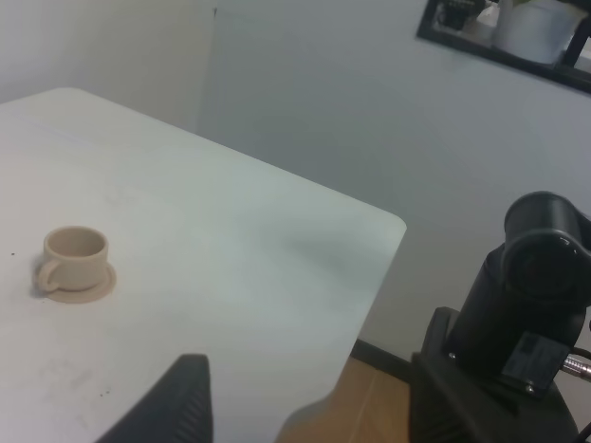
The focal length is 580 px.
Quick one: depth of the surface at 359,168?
Looks like 47.6 inches.
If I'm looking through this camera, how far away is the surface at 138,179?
Around 27.1 inches.
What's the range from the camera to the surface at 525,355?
17.4 inches from the camera.
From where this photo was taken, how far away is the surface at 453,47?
41.1 inches or so.
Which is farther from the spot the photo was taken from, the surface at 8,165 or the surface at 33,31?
It's the surface at 33,31.
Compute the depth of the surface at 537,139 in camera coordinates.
The camera is 42.3 inches from the surface at 537,139.
